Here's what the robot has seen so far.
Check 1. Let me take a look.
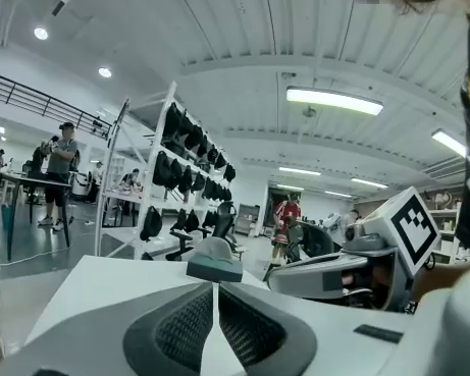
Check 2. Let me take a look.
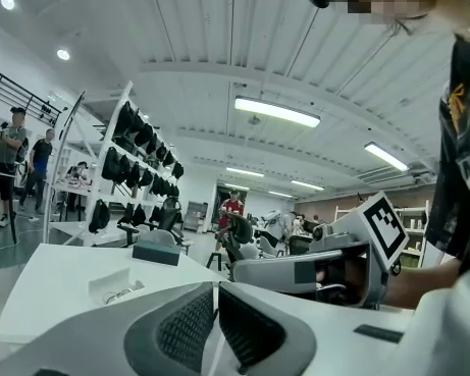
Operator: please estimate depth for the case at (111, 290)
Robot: approx. 0.3 metres
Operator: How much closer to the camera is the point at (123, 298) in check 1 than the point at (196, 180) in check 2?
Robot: 4.0 metres
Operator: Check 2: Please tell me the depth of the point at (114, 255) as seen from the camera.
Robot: approx. 0.6 metres
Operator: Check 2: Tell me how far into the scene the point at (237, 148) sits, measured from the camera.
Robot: approx. 4.0 metres
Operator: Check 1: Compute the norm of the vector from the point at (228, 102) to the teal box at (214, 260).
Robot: approx. 2.7 metres
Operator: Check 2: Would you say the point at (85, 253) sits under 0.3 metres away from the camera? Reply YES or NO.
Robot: NO
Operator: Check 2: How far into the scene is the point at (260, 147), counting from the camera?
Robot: approx. 3.8 metres
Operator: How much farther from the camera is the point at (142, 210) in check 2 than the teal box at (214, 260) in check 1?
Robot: 0.8 metres
